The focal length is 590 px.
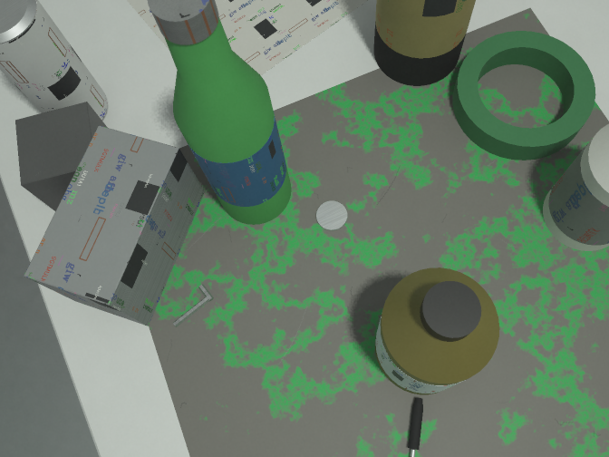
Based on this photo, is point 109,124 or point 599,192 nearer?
point 599,192

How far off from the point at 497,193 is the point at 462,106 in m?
0.076

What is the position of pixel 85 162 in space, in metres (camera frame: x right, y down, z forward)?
(-0.156, -0.047, 0.417)

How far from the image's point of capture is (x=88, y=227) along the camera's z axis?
400 millimetres

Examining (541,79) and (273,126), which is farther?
(541,79)

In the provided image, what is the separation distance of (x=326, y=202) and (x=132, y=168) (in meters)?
0.155

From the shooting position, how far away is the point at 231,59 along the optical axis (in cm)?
31.3

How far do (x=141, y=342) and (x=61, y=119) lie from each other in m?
0.185

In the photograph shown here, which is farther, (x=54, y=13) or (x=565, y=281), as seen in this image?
(x=54, y=13)

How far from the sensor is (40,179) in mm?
441

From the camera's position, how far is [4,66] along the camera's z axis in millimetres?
422

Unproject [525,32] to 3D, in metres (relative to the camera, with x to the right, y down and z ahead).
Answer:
(0.185, -0.165, 0.492)

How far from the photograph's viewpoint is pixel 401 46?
0.467m

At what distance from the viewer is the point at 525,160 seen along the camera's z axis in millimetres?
479

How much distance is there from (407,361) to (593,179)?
6.66 inches

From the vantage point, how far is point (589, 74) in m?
0.474

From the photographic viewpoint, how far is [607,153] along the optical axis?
36.3 cm
